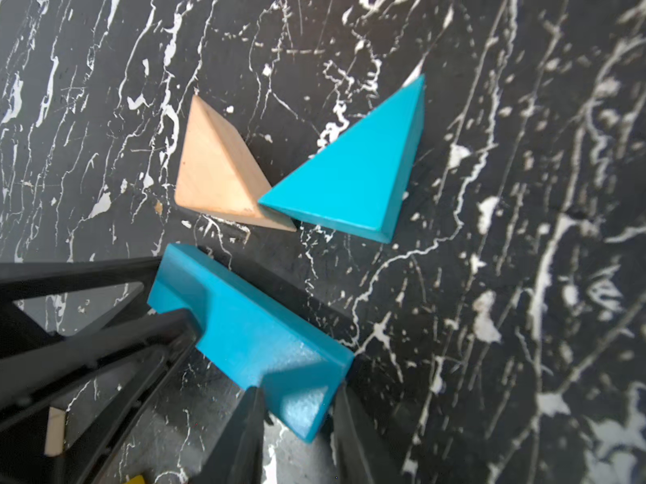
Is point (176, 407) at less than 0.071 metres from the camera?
No.
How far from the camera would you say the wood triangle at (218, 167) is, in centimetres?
~9.3 centimetres.
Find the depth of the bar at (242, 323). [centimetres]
~9.2 centimetres.
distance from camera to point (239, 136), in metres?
~0.118 metres.
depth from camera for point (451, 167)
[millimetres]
~97 millimetres.
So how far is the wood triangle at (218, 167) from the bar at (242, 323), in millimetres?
~51 millimetres.
